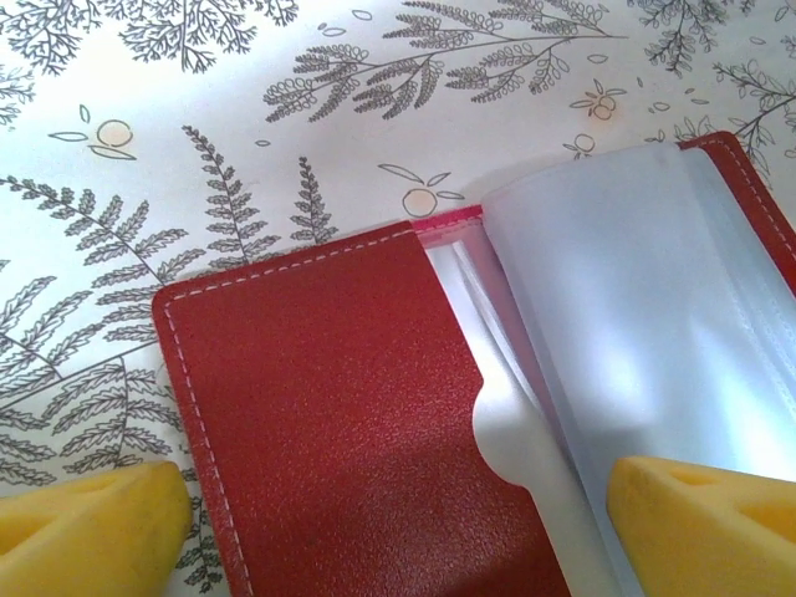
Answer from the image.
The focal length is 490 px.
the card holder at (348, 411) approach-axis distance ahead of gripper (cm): 0.6
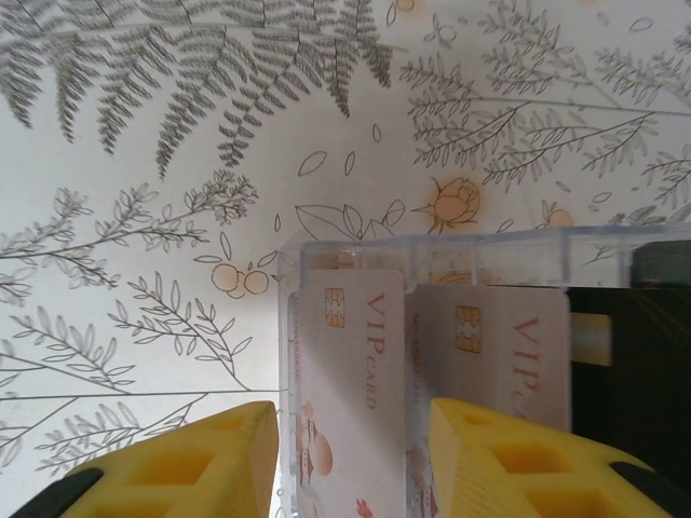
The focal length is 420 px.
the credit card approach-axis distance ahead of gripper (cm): 2.3
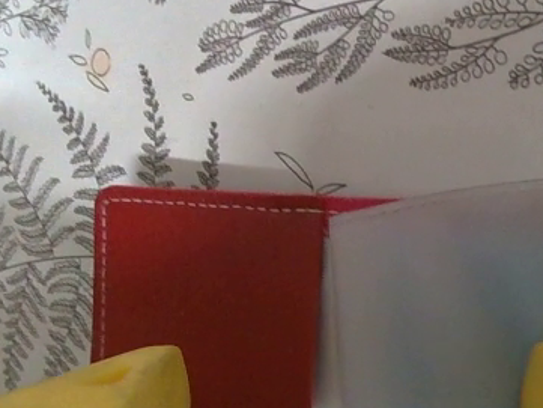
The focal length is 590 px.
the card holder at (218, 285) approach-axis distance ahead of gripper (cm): 2.7
